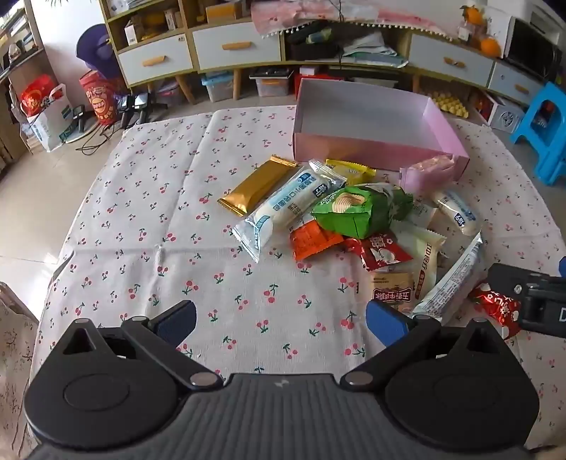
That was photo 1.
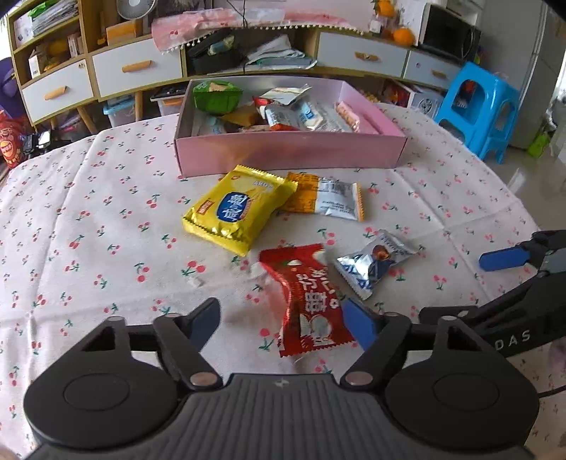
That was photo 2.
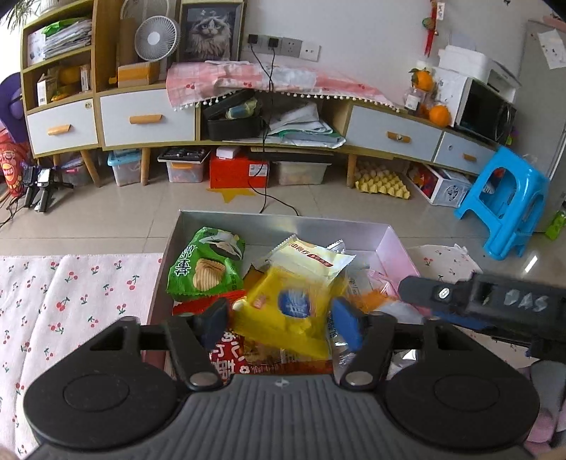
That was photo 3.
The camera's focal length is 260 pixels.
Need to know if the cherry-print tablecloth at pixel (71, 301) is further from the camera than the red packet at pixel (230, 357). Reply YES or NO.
YES
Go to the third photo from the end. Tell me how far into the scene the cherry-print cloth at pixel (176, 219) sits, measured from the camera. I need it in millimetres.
301mm or so.
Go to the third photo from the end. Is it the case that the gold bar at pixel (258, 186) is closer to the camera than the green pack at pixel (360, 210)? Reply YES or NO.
NO
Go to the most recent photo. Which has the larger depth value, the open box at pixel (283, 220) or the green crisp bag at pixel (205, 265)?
The open box is more distant.
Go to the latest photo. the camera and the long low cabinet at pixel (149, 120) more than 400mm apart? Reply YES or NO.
YES
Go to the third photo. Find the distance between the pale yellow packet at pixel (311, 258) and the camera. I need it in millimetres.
Estimated at 256mm.
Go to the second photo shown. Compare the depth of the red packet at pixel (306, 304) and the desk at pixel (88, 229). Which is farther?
I think the desk.
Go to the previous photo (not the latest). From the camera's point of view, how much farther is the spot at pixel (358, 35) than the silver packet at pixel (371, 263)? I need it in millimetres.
Depth difference is 648mm.
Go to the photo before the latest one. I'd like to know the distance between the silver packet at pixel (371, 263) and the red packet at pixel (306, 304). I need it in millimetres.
Approximately 67mm.
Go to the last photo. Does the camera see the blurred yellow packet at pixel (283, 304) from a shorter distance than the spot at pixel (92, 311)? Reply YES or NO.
YES
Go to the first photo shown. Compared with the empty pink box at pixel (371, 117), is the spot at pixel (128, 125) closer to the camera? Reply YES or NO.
NO
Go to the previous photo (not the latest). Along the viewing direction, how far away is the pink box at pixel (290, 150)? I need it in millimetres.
I'd estimate 249mm.
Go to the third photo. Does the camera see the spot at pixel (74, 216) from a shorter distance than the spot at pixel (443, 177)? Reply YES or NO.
YES
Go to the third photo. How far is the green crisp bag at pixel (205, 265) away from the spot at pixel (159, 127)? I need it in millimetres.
Around 810mm.
